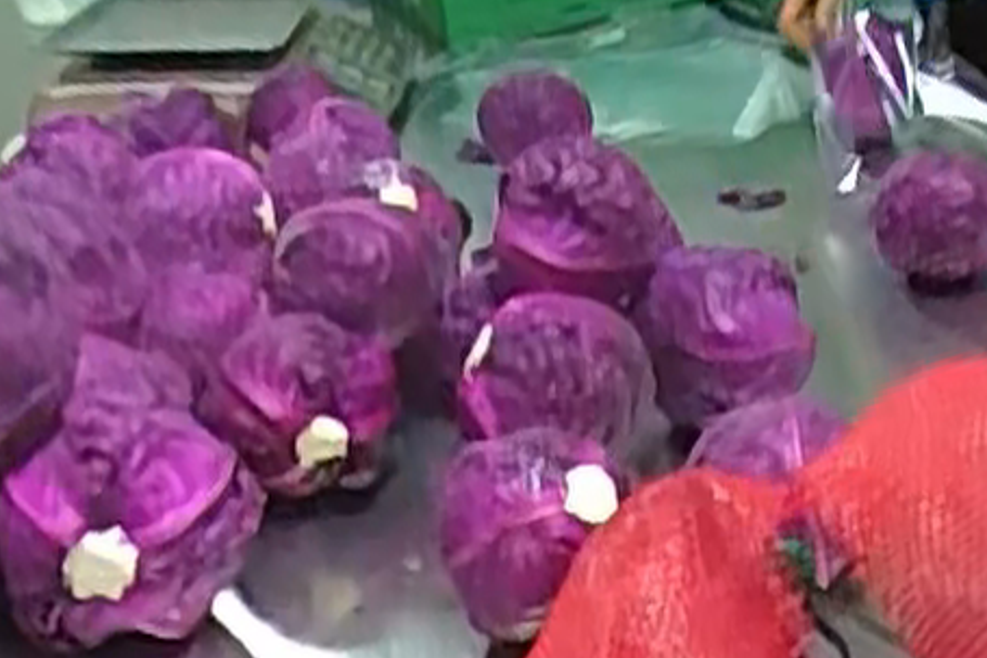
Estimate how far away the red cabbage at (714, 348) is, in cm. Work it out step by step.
Edges: (699, 244), (699, 429)
Physical span ≈ 12.6 cm
Apparent span = 429 − 244 = 185 px
Focal length ≈ 1690 px
Distance = focal length × physical span ÷ apparent span = 1690 × 12.6 ÷ 185 = 115.1 cm
